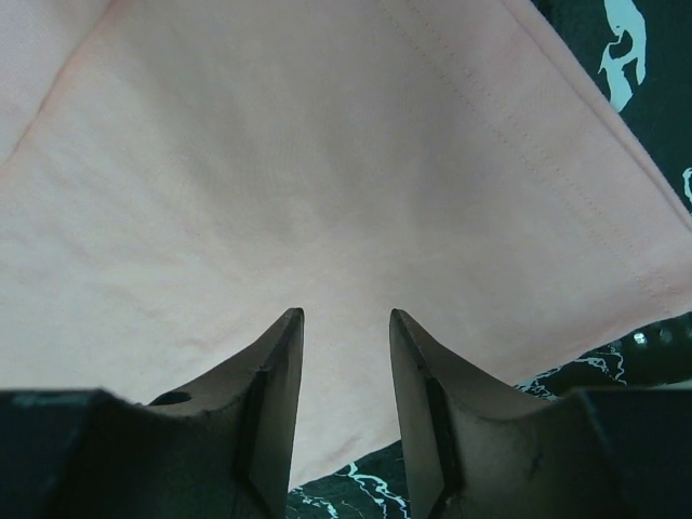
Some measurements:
Looking down the gripper's axis, the fingertips are behind the cloth located at 222,164 by forty-seven millimetres.
